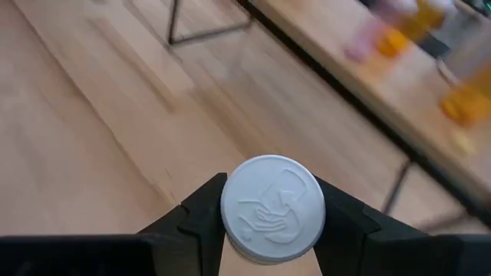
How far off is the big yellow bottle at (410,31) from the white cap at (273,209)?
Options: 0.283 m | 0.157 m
0.283 m
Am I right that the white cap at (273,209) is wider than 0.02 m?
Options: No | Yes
Yes
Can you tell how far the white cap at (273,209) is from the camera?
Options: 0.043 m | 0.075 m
0.075 m
